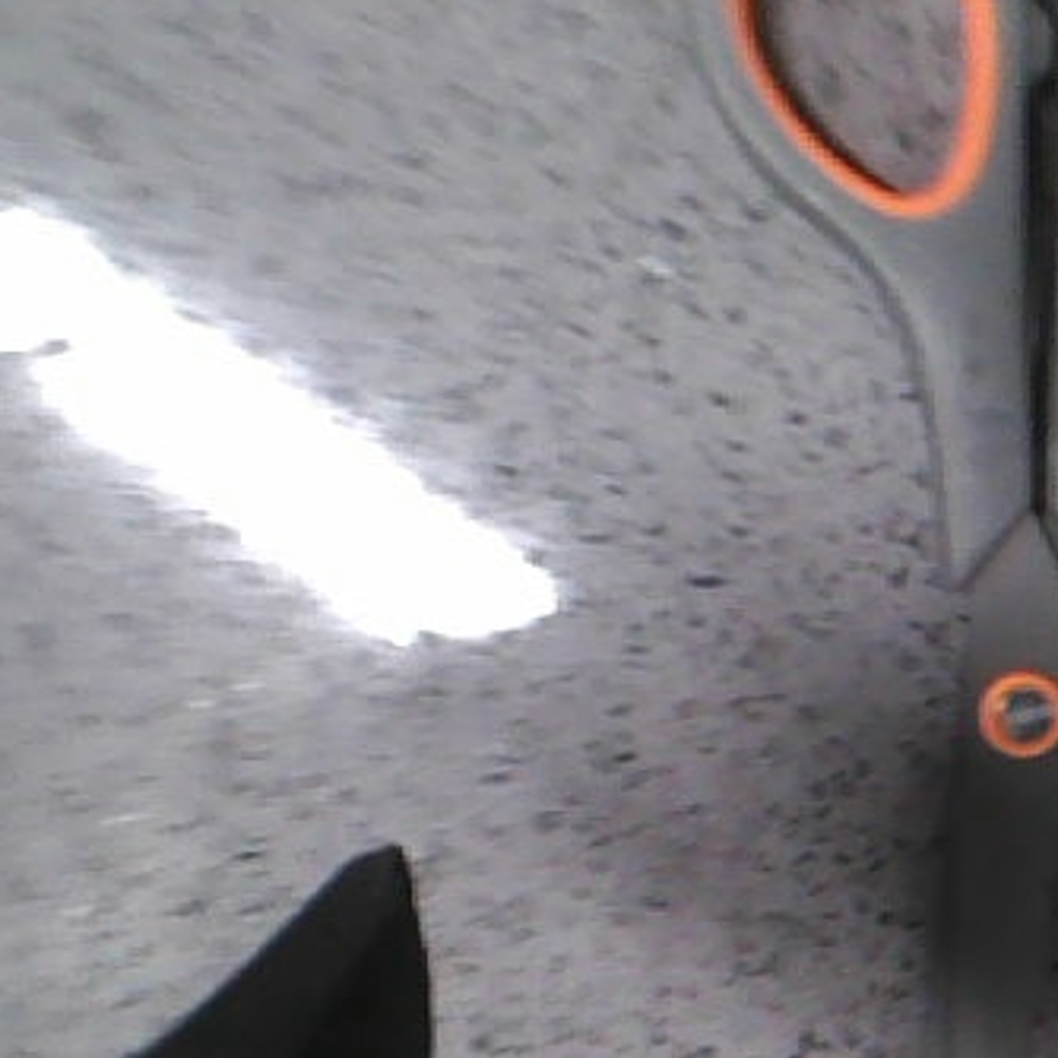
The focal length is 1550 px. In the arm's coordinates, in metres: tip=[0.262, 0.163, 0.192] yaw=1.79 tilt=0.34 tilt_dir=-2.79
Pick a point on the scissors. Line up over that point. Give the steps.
Scissors: pixel (1053, 375)
Spot straight below the gripper: (791, 765)
Offset right in the picture ≈ 0.033 m
Offset up in the picture ≈ 0.048 m
Picture right, in the arm's axes = (cos(yaw), sin(yaw)) = (cos(1.79), sin(1.79)) = (-0.217, 0.976)
Picture up, in the arm's axes = (-sin(yaw), cos(yaw)) = (-0.976, -0.217)
Move = offset right * picture right + offset up * picture up = 0.033 * (-0.217, 0.976) + 0.048 * (-0.976, -0.217) = (-0.054, 0.022) m
New position = tip + move = (0.262, 0.163) + (-0.054, 0.022) = (0.208, 0.185) m
Distance to move = sqrt((-0.054)^2 + 0.022^2) = 0.058 m
Lined up before the move (within 0.02 m)? 0.058 >= 0.02, so no
